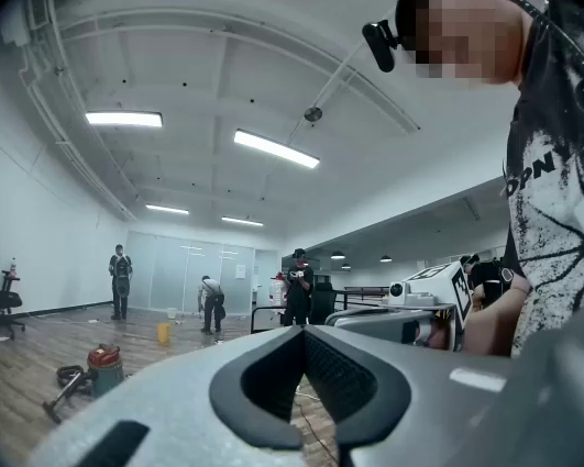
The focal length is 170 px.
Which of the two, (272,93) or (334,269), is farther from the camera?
(334,269)

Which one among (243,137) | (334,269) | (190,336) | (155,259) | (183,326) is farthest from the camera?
(334,269)

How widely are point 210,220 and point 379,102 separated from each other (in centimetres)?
570.6

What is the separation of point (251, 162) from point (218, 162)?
81.1 centimetres

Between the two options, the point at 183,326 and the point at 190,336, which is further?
the point at 183,326

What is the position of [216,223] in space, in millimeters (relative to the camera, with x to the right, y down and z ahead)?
(-2686, -376, 5669)

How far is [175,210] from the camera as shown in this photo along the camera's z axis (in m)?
4.082

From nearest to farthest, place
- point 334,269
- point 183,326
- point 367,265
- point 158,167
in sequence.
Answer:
point 183,326, point 158,167, point 367,265, point 334,269

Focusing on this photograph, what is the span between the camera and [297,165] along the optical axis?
372.5 cm

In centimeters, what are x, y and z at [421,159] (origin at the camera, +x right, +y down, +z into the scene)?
(202.1, -120.7, 212.6)

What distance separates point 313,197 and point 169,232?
480.3cm

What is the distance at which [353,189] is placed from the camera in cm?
351.5

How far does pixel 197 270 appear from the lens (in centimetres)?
503.1

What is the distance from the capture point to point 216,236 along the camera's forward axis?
557.5 cm

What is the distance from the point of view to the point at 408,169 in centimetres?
234.6

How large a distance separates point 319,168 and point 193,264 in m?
4.807

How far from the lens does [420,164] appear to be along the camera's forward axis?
215.2 cm

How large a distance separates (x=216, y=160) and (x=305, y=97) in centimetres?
250.3

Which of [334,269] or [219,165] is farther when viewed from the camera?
[334,269]

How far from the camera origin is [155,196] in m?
4.669

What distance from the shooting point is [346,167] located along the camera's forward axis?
360.6 centimetres

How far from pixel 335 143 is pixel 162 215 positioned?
18.482ft

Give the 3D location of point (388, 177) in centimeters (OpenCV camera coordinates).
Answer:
(173.5, -104.4, 270.7)
